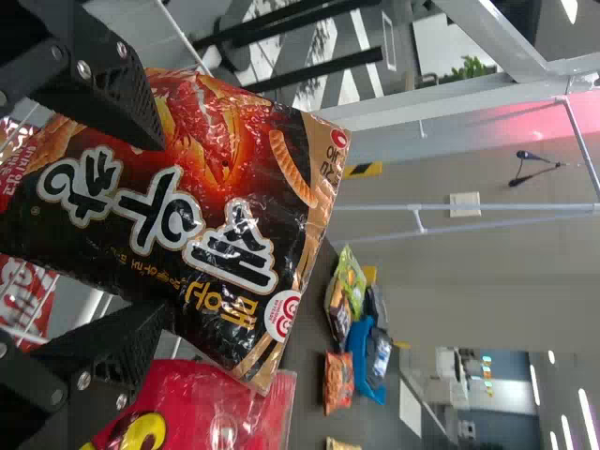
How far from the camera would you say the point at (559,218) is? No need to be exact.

~127cm

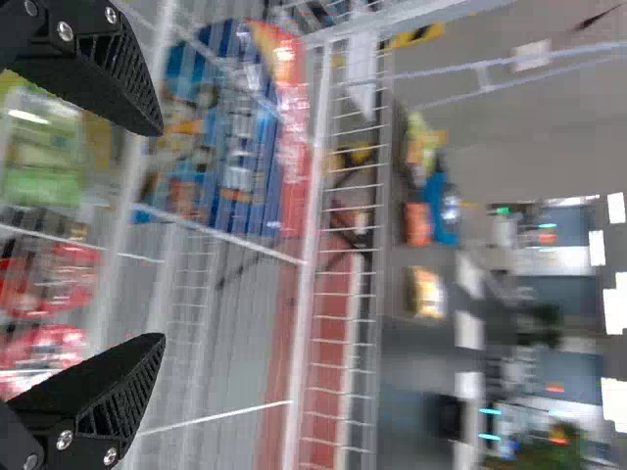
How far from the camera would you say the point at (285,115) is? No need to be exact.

~50cm

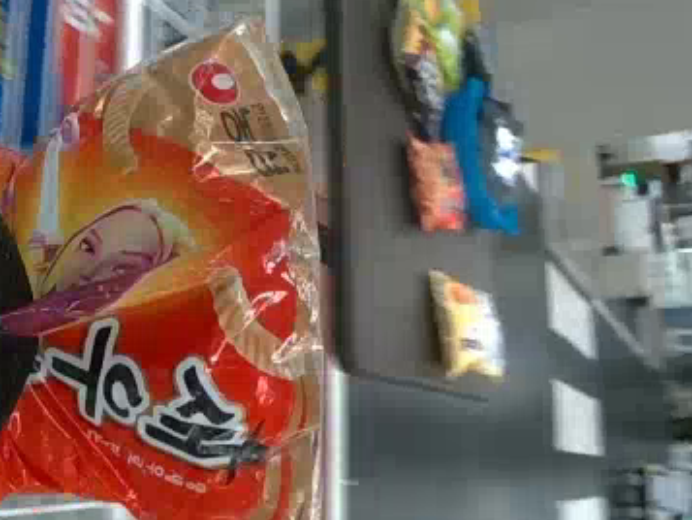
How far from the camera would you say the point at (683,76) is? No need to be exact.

~186cm

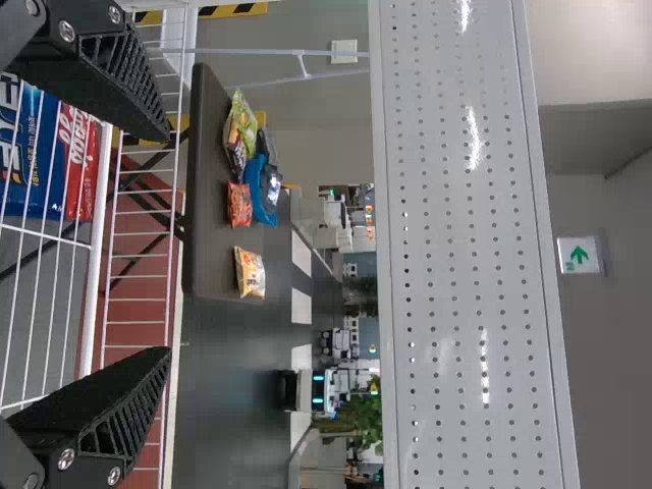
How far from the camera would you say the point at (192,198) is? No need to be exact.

~121cm

